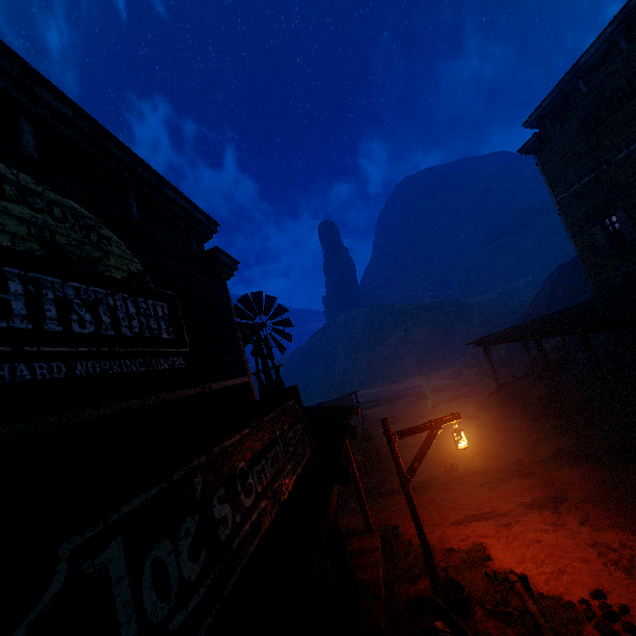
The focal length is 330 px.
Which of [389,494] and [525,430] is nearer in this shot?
[389,494]

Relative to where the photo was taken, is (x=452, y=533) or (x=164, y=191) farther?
(x=452, y=533)

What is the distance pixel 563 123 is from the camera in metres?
13.9

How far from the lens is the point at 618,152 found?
479 inches

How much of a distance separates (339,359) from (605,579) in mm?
56511

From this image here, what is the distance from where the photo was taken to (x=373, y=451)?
14.7 m

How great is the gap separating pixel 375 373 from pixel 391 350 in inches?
169

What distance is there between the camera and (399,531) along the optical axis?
29.5 ft

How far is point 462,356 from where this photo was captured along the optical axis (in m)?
44.2

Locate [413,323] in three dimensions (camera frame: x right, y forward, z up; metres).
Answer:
(14.67, 51.17, -0.89)

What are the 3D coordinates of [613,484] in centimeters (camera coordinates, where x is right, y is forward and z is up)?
(732, 829, -413)

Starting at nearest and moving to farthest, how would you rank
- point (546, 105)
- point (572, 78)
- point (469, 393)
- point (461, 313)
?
point (572, 78) → point (546, 105) → point (469, 393) → point (461, 313)

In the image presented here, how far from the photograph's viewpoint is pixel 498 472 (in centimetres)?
1073

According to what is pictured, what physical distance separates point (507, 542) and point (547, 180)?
1548 cm

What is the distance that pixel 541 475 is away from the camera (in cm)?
978

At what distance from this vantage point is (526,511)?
8274 mm

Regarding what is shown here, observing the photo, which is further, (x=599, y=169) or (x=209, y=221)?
(x=599, y=169)

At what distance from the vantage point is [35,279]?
3.39 meters

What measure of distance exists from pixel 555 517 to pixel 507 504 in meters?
1.24

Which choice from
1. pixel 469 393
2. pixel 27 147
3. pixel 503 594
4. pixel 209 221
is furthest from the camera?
pixel 469 393

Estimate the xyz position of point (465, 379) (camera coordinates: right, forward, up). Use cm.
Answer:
(1316, 2979, -553)

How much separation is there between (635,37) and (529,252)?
63653 millimetres

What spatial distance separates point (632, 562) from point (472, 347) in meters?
41.8
